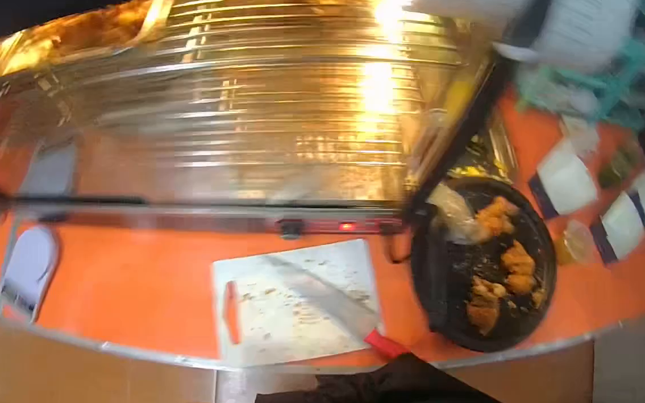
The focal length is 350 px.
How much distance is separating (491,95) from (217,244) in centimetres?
81.7

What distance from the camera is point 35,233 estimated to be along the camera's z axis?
0.604 metres

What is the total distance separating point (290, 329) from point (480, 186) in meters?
0.502

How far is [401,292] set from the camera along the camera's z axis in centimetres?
61.8

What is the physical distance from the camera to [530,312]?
1.919 ft

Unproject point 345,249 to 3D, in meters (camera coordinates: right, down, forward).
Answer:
(0.045, 0.092, 0.665)

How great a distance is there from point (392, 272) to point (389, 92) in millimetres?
344

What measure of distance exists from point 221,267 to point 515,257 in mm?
581

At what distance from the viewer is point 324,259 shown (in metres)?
0.660

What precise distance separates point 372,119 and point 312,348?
17.07 inches

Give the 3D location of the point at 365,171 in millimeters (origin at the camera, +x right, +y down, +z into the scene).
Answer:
(77, -52, 618)

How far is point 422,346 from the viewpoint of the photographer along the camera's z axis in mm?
558

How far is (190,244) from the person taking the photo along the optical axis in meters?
0.687

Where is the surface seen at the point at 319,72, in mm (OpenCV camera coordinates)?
(1, -259, 675)

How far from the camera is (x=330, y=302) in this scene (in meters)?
0.623

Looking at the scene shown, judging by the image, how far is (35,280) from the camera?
22.43 inches

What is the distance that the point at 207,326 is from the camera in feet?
2.272
